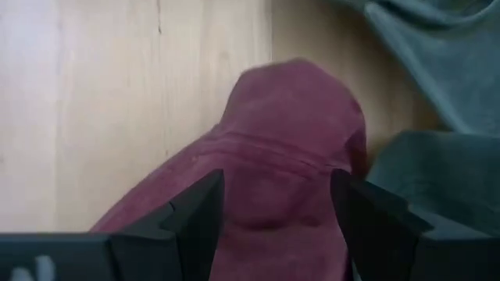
How far in front of the end effector tip, along its axis, is the fabric at x=287, y=136? Around 0.019 meters
Please state the horizontal and vertical adjustment that aligns the gripper's axis with the fabric at x=287, y=136. 0.008 meters right, 0.015 meters up
